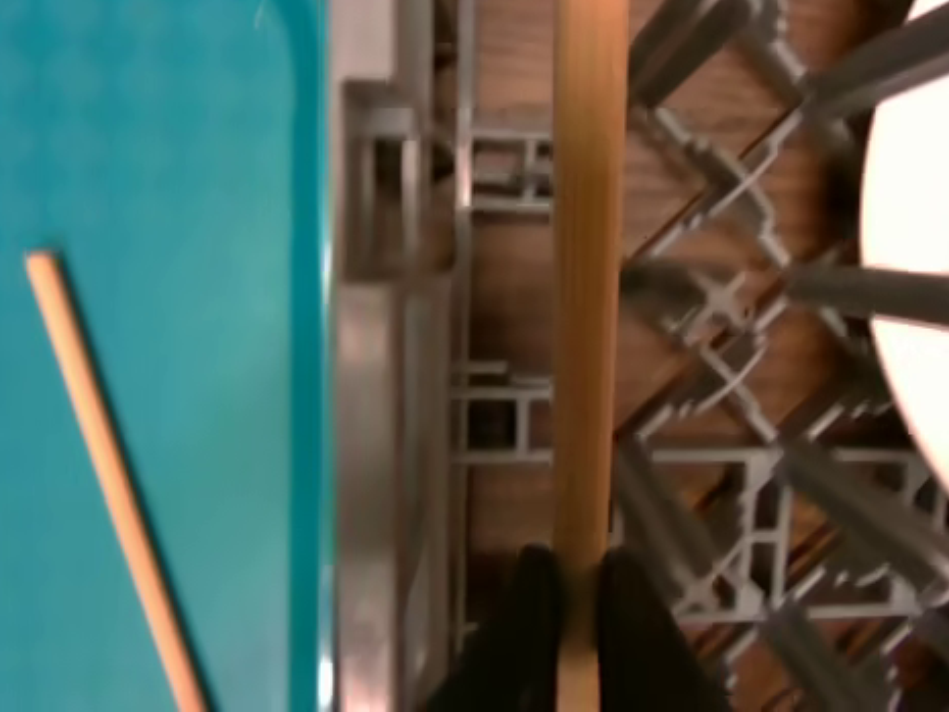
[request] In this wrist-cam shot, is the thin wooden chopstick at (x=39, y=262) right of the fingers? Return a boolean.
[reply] false
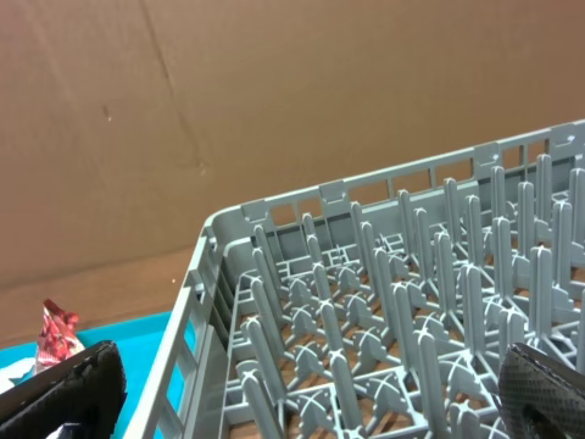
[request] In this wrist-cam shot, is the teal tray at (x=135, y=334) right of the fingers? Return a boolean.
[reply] false
